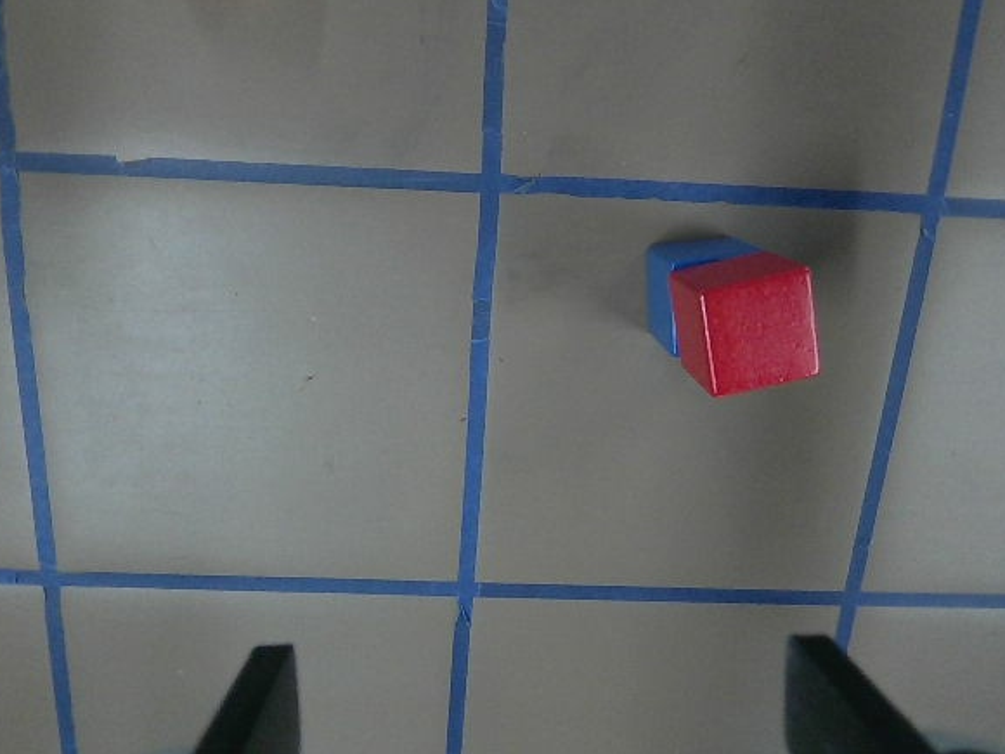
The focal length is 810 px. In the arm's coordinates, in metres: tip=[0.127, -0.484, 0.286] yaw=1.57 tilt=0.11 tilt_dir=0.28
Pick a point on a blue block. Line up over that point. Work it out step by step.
Blue block: pixel (667, 259)
Spot straight below the gripper: (481, 356)
Error right in the image ≈ 0.092 m
Error up in the image ≈ 0.055 m
Image right, in the arm's axes = (cos(yaw), sin(yaw)) = (cos(1.57), sin(1.57)) = (0.001, 1.000)
Image up, in the arm's axes = (-sin(yaw), cos(yaw)) = (-1.000, 0.001)
Move = error right * image right + error up * image up = 0.092 * (0.001, 1.000) + 0.055 * (-1.000, 0.001) = (-0.055, 0.092) m
New position = tip + move = (0.127, -0.484) + (-0.055, 0.092) = (0.072, -0.392) m
Distance to move = sqrt((-0.055)^2 + 0.092^2) = 0.107 m
Already lined up (within 0.02 m)? 0.107 >= 0.02, so no
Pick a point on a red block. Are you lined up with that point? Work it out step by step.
Red block: pixel (744, 311)
Spot straight below the gripper: (481, 356)
Error right in the image ≈ 0.110 m
Error up in the image ≈ 0.038 m
Image right, in the arm's axes = (cos(yaw), sin(yaw)) = (cos(1.57), sin(1.57)) = (0.001, 1.000)
Image up, in the arm's axes = (-sin(yaw), cos(yaw)) = (-1.000, 0.001)
Move = error right * image right + error up * image up = 0.110 * (0.001, 1.000) + 0.038 * (-1.000, 0.001) = (-0.038, 0.110) m
New position = tip + move = (0.127, -0.484) + (-0.038, 0.110) = (0.089, -0.374) m
Distance to move = sqrt((-0.038)^2 + 0.110^2) = 0.116 m
Lined up (within 0.02 m)? 0.116 >= 0.02, so no
